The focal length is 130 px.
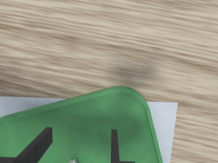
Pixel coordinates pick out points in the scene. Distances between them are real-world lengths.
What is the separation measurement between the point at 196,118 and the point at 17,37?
1.077 ft

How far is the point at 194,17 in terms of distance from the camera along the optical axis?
196 millimetres

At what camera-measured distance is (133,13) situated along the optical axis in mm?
198

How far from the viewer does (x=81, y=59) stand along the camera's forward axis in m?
0.214

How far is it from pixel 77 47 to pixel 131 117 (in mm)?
149

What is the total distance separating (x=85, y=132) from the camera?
234mm

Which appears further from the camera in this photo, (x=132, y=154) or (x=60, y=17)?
(x=132, y=154)

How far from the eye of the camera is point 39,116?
0.231m

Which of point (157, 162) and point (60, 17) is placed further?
point (157, 162)

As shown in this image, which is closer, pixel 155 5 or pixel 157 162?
pixel 155 5

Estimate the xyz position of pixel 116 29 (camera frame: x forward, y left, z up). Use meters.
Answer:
(0.203, -0.012, 0.081)

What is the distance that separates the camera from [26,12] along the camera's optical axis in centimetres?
20.4

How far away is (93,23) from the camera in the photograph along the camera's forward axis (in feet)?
0.665

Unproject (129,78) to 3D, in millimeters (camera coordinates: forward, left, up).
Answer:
(217, -34, 5)

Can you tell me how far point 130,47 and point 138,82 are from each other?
0.059 meters

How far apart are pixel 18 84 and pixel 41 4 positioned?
0.137 meters

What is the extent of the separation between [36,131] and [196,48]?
0.305 meters

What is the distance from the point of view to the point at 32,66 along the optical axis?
0.220 meters

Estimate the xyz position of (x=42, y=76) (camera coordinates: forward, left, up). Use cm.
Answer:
(22.2, 11.3, 0.8)

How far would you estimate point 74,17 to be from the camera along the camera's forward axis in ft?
0.664

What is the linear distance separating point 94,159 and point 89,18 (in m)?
0.248
